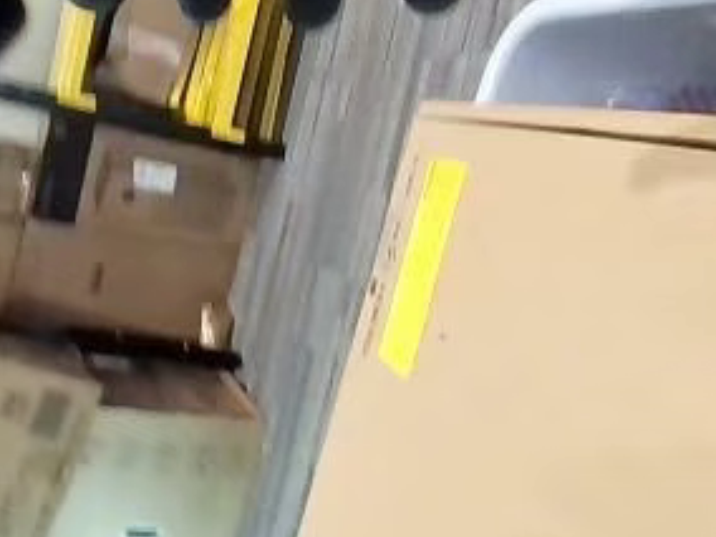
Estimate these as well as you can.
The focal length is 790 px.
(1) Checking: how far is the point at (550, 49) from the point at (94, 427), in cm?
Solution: 136 cm
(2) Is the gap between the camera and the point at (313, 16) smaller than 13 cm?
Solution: No
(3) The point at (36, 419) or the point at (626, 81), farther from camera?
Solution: The point at (36, 419)
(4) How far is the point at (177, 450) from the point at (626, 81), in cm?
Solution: 144 cm
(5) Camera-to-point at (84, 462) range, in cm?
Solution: 159 cm
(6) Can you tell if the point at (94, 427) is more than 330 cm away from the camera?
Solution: No
